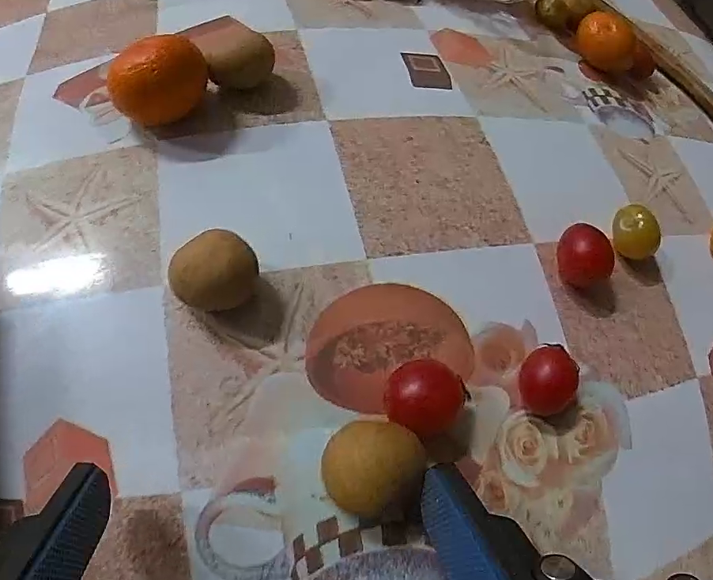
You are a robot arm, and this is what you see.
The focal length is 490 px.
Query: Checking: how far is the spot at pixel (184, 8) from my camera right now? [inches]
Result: 8.3 inches
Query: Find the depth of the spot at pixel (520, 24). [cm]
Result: 24.7 centimetres
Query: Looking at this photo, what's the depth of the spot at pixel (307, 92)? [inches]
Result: 7.5 inches
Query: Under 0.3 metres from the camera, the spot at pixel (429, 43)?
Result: Yes
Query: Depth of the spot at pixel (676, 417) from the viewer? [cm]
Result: 15.7 centimetres
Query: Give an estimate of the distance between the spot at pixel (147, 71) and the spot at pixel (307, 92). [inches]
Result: 2.7 inches
